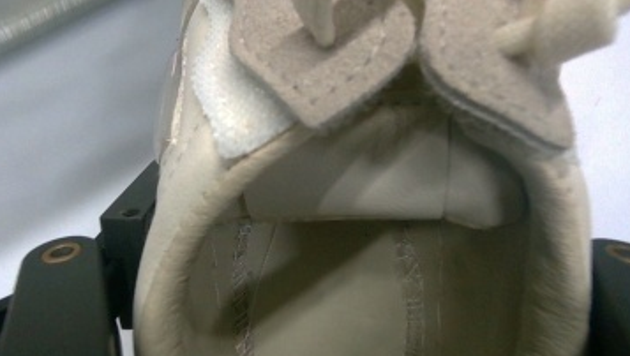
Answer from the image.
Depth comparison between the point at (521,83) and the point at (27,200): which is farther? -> The point at (27,200).
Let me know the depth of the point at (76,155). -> Around 123 mm.
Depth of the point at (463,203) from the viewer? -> Around 66 mm.
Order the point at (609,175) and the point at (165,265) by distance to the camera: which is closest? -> The point at (165,265).
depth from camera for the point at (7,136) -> Around 123 mm.
